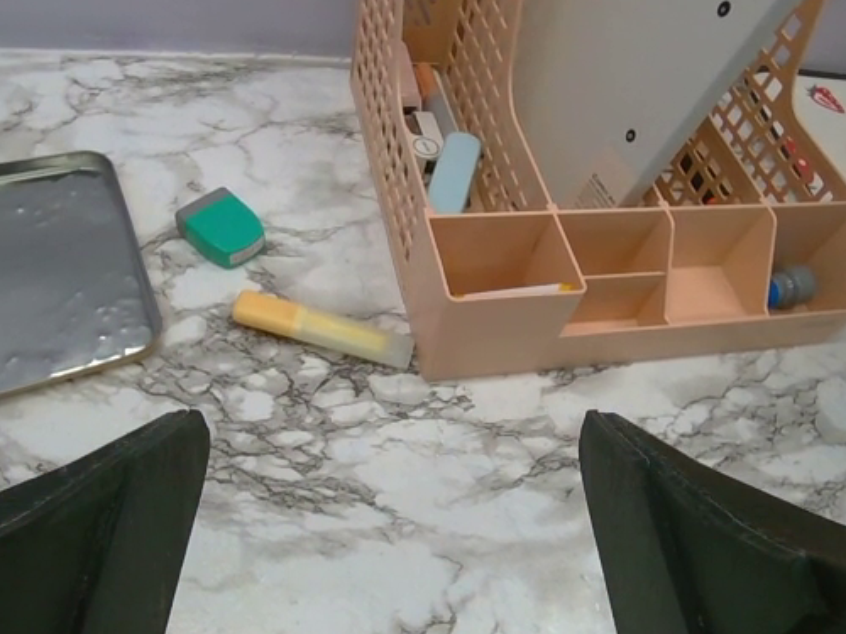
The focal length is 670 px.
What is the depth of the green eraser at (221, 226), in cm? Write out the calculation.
True span ≈ 4.5 cm
Endpoints: (198, 250), (244, 204)
Span in pixels = √((244 − 198)² + (250 − 204)²) = 65 px
Distance = focal length × true span ÷ span in pixels = 670 × 4.5 ÷ 65 = 46.4 cm
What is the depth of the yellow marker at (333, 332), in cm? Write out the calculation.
True span ≈ 11.7 cm
Endpoints: (235, 304), (411, 354)
Span in pixels = √((411 − 235)² + (354 − 304)²) = 183 px
Distance = focal length × true span ÷ span in pixels = 670 × 11.7 ÷ 183 = 42.8 cm
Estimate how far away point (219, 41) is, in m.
0.589
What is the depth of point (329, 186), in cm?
51.8
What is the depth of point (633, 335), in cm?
44.0
